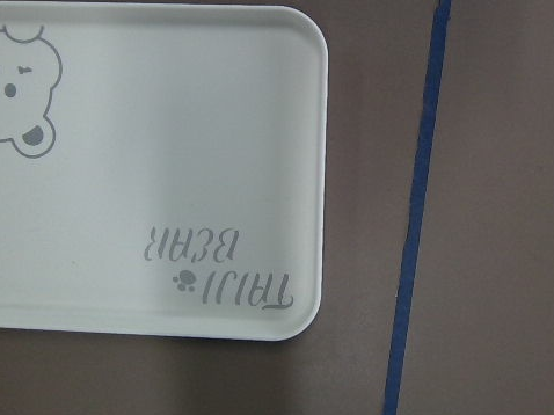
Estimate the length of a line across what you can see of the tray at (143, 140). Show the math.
Real span ≈ 22.4 cm
Edges: (138, 333), (143, 5)
Span in pixels = √((143 - 138)² + (333 - 5)²) = 328 px
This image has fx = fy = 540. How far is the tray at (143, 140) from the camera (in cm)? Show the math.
Depth = focal length · real span / span in pixels = 540 · 22.4 / 328 = 36.9 cm
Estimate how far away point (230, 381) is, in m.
0.378
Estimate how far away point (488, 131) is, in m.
0.359
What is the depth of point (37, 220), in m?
0.373
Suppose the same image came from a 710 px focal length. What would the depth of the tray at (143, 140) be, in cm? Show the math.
Depth = focal length · real span / span in pixels = 710 · 22.4 / 328 = 48.5 cm
